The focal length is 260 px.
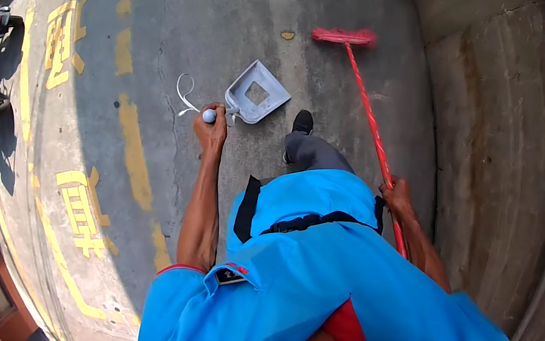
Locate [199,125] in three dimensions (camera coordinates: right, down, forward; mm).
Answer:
(-159, -98, 542)

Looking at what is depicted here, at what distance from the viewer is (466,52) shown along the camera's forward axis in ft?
2.77

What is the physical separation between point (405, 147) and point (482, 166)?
489 mm

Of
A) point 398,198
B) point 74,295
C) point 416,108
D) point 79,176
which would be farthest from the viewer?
point 74,295

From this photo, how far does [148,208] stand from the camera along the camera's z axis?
4.583 feet

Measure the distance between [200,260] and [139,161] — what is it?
1.16 m

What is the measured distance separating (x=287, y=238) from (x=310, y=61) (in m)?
1.15

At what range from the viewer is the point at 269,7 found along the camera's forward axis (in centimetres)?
120.0

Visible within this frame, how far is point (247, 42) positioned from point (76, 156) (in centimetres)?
129.6

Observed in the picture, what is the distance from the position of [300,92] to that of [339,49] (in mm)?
325

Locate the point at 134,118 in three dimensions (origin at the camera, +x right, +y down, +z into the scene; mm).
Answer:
(-791, -291, 1313)

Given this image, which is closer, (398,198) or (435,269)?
(435,269)

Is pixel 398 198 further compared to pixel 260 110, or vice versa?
pixel 260 110

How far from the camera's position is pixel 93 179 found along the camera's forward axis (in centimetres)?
139.6

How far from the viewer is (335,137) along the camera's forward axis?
4.321 feet

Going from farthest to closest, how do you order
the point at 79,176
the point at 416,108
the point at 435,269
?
the point at 79,176 > the point at 416,108 > the point at 435,269

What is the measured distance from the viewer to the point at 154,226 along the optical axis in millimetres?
1415

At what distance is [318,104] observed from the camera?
1.30 metres

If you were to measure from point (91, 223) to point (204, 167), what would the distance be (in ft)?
4.94

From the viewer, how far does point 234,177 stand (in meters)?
1.39

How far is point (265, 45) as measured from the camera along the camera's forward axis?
49.73 inches

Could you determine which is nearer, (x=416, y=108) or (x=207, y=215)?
(x=207, y=215)

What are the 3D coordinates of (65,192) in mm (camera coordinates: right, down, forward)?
(-1496, 172, 1414)
